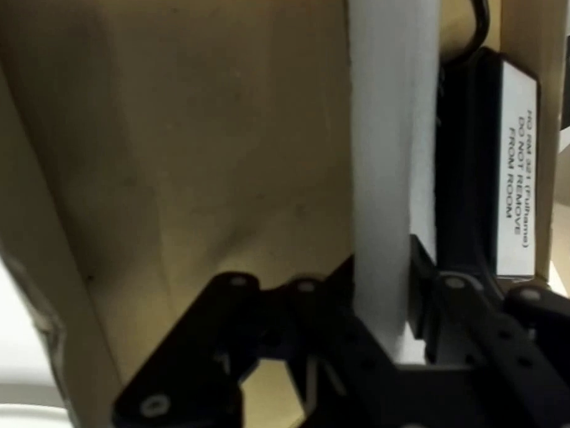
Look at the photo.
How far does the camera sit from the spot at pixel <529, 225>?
0.227 m
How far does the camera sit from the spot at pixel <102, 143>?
0.179 m
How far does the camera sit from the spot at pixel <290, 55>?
0.193 m
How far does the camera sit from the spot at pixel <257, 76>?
0.192 m
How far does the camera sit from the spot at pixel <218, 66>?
0.186 m
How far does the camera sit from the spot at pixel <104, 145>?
0.179 m
